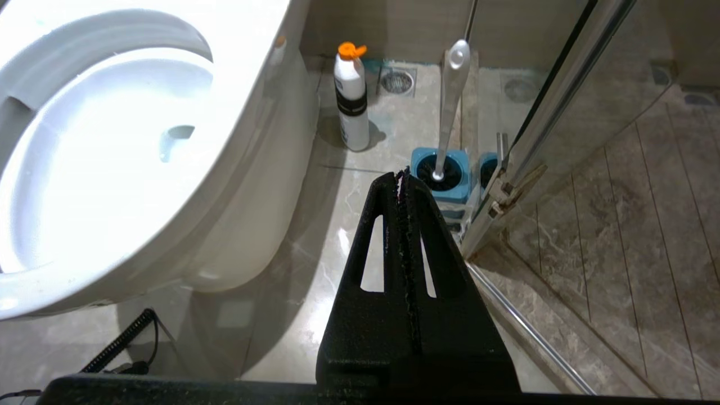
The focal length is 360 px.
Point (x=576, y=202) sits 756 millimetres from the camera.
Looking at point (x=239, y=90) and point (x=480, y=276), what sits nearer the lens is point (x=239, y=90).
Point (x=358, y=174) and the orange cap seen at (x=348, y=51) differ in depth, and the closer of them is the orange cap seen at (x=348, y=51).
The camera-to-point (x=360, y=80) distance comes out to 695 millimetres.
